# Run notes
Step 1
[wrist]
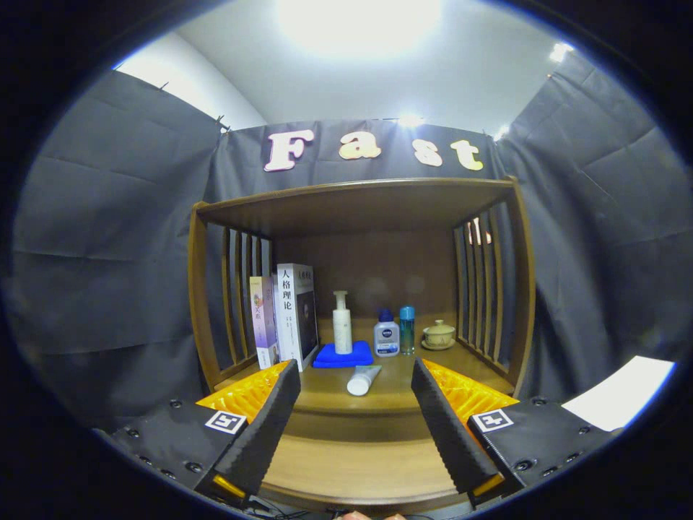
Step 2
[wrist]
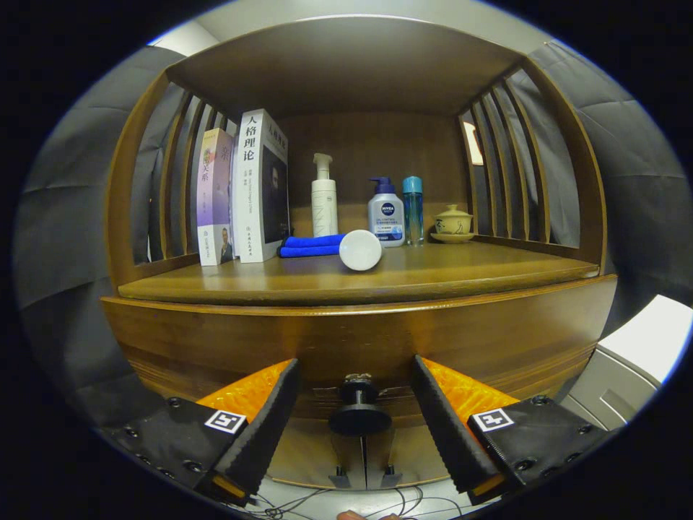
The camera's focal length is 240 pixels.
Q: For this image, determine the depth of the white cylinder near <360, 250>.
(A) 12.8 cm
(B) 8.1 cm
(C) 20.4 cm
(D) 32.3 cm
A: (C)
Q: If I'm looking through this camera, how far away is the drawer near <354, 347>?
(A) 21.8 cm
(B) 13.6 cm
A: (B)
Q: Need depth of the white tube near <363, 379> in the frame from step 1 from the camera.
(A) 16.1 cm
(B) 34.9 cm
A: (B)
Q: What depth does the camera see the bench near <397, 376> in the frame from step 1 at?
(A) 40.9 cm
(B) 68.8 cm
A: (A)
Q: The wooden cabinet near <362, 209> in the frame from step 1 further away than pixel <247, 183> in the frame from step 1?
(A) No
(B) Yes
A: (A)
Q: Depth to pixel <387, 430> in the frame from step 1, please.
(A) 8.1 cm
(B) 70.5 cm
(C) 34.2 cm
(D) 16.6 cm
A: (C)
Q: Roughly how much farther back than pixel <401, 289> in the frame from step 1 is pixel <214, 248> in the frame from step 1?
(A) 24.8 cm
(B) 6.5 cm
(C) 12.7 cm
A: (A)
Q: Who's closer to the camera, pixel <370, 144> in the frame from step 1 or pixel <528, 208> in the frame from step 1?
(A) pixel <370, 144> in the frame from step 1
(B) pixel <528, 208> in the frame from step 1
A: (B)
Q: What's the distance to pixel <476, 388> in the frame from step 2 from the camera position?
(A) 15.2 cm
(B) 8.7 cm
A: (B)
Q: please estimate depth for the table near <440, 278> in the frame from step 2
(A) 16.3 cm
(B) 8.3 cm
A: (A)
